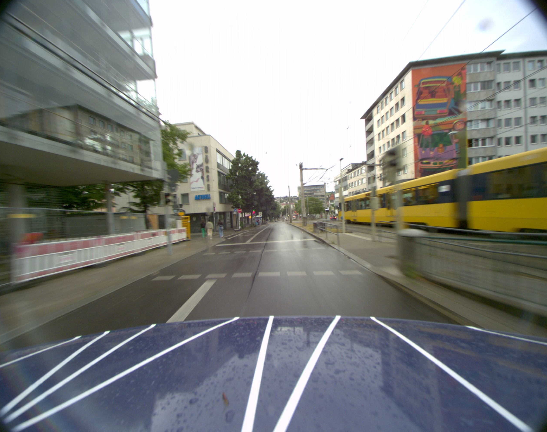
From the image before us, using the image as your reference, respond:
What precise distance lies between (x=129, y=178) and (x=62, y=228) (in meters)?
11.3

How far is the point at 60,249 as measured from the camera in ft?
18.6

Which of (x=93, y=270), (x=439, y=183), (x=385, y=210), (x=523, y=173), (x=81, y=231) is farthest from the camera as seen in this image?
(x=81, y=231)

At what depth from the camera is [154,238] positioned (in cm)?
1062

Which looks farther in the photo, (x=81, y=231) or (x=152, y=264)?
(x=81, y=231)

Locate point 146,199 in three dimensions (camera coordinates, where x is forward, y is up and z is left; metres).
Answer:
(17.40, 1.50, 11.30)

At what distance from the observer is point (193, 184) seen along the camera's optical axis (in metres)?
27.3

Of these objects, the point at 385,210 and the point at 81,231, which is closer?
the point at 385,210

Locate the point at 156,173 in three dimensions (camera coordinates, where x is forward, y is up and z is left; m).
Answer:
(13.44, 2.93, 8.01)

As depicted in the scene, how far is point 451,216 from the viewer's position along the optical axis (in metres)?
10.2

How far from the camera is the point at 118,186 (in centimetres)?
1582

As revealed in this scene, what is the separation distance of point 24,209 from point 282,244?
12.9 m

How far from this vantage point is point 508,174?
7689mm

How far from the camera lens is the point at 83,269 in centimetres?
634

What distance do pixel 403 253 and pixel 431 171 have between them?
34717mm

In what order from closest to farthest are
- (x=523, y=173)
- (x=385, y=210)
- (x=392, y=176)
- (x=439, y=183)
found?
(x=392, y=176) < (x=523, y=173) < (x=439, y=183) < (x=385, y=210)

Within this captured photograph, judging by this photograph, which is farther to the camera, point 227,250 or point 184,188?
point 184,188

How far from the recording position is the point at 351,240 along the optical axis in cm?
1195

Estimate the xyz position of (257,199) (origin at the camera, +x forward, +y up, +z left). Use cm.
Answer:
(3211, 271, 263)

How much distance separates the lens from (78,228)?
17232 mm

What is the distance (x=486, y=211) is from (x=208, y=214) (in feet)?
100

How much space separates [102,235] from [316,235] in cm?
1826

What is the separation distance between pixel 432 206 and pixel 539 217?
5.36 meters
